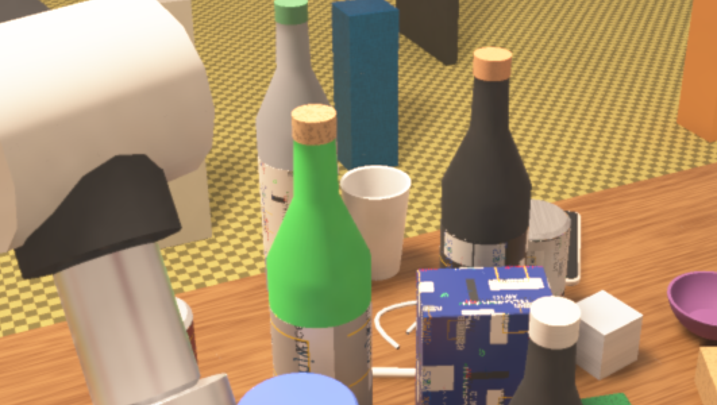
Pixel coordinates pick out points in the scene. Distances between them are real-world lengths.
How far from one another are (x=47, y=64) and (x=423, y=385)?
41.6cm

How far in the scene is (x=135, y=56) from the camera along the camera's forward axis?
0.481m

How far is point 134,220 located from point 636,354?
1.947 feet

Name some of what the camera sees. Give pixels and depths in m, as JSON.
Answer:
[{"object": "bottle", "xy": [322, 273], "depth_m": 0.714}, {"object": "bowl", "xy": [716, 304], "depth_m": 0.991}, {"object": "box", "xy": [471, 353], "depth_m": 0.757}]

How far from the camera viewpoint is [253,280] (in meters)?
1.062

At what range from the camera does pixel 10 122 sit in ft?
1.434

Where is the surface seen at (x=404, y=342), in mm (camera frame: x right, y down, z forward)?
(44, 132, 963)

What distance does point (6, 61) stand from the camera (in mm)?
449

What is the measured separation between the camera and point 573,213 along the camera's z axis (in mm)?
1153

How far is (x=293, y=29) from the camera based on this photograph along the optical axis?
907 mm

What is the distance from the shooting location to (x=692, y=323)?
3.055 feet

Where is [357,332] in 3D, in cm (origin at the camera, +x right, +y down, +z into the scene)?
(-0.1, 9.5, 74.8)

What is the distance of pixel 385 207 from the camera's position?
3.297ft

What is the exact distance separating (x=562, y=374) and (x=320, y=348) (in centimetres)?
19.9
